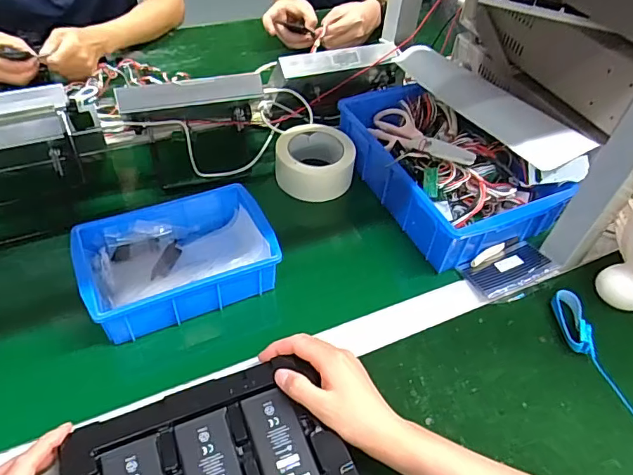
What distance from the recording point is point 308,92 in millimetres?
723

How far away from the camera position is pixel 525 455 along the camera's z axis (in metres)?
0.461

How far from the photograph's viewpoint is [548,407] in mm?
499

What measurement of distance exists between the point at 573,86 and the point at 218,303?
537 millimetres

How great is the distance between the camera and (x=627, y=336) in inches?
21.51

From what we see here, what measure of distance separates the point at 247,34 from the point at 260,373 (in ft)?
2.362

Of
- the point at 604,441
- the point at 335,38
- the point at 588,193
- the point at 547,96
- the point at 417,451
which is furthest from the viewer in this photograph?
the point at 335,38

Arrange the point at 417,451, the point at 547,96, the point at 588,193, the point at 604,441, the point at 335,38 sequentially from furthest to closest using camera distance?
the point at 335,38, the point at 547,96, the point at 588,193, the point at 604,441, the point at 417,451

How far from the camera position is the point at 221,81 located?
64.9 centimetres

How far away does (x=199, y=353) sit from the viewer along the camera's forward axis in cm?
59.0

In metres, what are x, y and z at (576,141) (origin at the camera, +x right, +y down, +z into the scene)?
(0.348, -0.128, 0.636)

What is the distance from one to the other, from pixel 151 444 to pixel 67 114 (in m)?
0.391

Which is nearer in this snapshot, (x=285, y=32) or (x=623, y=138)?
(x=623, y=138)

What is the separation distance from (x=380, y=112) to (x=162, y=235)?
0.363 metres

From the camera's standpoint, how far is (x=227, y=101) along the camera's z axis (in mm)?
677

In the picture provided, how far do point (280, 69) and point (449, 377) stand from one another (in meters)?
0.465

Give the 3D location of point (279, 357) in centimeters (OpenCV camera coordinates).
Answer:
(-3.5, 11.5, 46.5)

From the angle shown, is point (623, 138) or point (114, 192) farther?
point (114, 192)

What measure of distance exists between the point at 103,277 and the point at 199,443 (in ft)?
0.738

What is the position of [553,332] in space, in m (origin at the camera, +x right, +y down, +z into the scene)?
(0.276, 0.110, 0.554)

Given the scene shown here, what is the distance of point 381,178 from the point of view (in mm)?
654

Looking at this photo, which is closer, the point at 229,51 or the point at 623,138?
the point at 623,138

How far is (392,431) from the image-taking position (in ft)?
1.354
